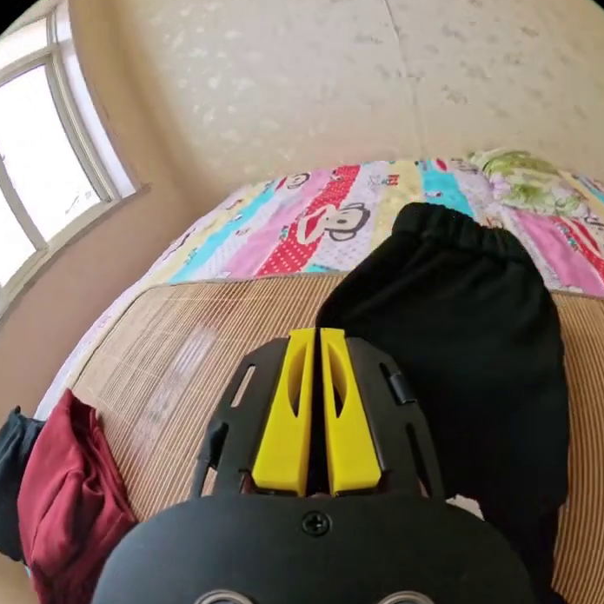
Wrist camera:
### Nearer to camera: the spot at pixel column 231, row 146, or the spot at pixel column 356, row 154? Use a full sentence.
Measured from the camera, the closer of the spot at pixel column 231, row 146 and the spot at pixel column 356, row 154 is the spot at pixel column 356, row 154.

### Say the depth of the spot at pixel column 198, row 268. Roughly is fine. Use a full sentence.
The spot at pixel column 198, row 268 has a depth from the camera of 23 inches.

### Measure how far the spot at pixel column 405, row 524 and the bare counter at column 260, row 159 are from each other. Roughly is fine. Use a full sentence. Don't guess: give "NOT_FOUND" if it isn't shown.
NOT_FOUND

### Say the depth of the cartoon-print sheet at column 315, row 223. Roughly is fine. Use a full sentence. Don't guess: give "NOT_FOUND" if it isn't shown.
In camera coordinates, the cartoon-print sheet at column 315, row 223 has a depth of 21 inches.

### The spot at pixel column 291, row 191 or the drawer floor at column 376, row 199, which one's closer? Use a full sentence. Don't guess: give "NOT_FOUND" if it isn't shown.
NOT_FOUND

